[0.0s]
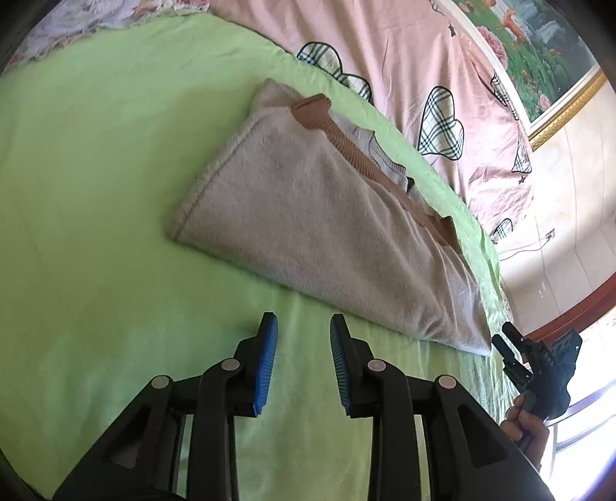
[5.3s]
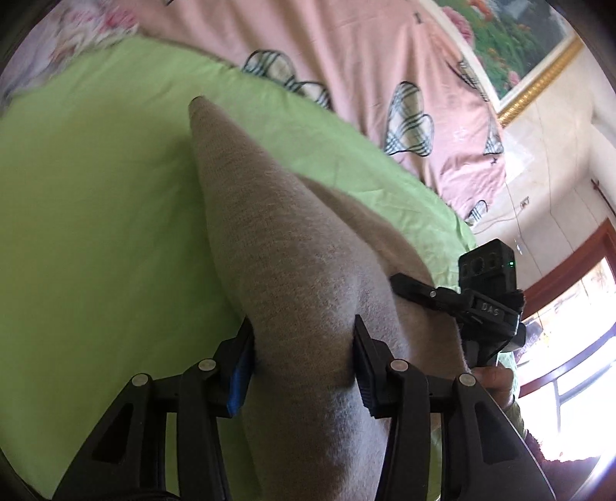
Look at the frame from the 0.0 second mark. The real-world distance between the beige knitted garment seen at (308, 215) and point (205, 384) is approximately 13.5 cm.
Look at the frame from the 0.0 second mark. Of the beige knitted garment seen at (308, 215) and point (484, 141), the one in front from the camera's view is the beige knitted garment seen at (308, 215).
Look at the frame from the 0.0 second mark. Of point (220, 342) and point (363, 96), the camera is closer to point (220, 342).
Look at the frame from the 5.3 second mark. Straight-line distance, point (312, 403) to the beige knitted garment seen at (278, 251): 6.8 cm.
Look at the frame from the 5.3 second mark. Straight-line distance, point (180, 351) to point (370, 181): 42.4 cm.
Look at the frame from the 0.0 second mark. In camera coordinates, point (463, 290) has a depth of 31.1 cm.
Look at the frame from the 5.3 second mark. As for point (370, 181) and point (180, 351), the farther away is point (370, 181).
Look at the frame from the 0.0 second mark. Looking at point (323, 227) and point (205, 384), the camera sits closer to point (205, 384).
